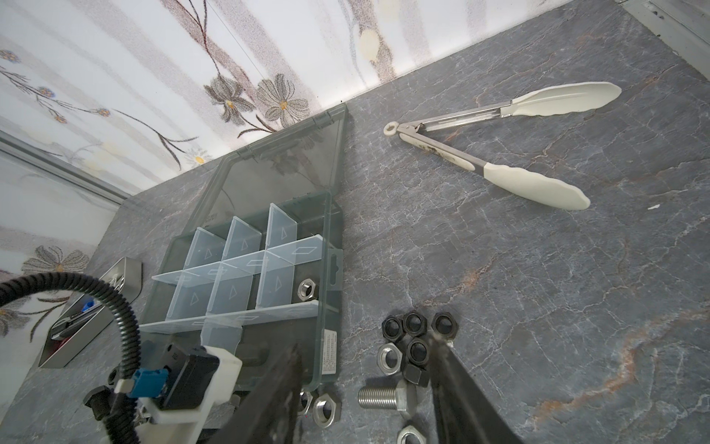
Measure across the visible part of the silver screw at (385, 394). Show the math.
Real size ≈ 4.9 cm
Endpoints: (361, 388), (416, 402)
Apparent size = √((416 - 361)² + (402 - 388)²) = 57 px
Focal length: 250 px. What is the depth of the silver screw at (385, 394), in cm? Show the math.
Distance = focal length · real size / apparent size = 250 · 4.9 / 57 = 21.5 cm
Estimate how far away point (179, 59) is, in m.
0.45
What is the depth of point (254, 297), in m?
0.34
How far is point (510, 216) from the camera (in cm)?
25.4
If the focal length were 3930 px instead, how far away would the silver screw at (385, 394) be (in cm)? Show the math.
Distance = focal length · real size / apparent size = 3930 · 4.9 / 57 = 337.8 cm
